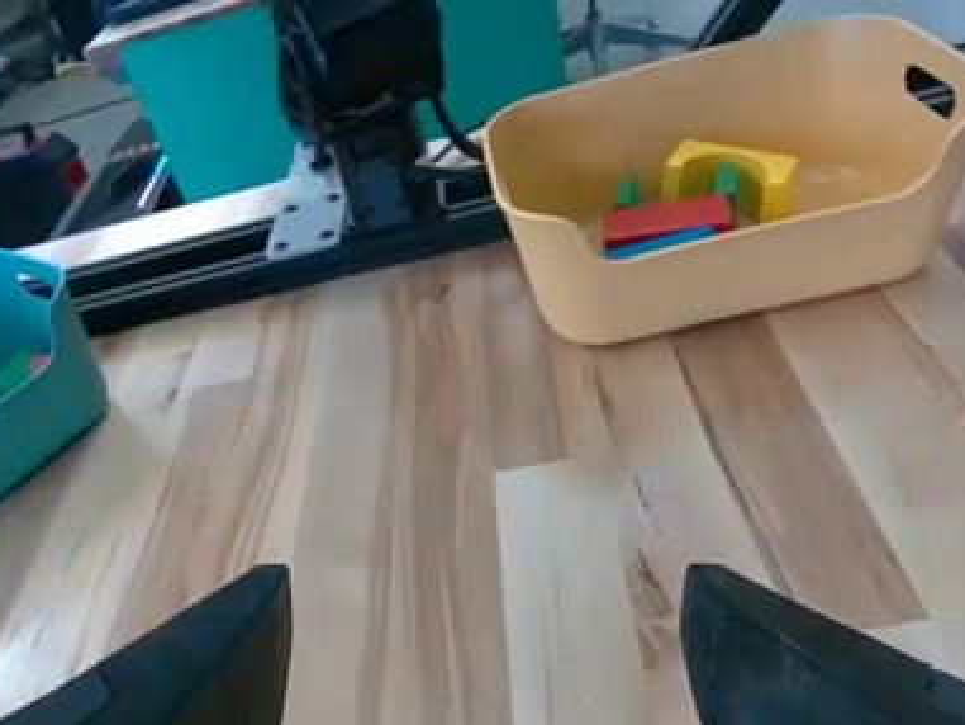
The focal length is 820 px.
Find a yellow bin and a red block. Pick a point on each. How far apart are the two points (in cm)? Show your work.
Yellow bin: at (796, 92), depth ≈ 42.6 cm
Red block: at (637, 224), depth ≈ 41.0 cm
Gap across the image ≈ 11.5 cm
Depth gap = 42.6 − 41.0 = 1.6 cm
Distance = √(gap across the image² + depth gap²) = √(11.5² + 1.6²) = 11.6 cm
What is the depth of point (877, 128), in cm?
41.1
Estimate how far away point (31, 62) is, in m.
4.234
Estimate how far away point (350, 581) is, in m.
0.329
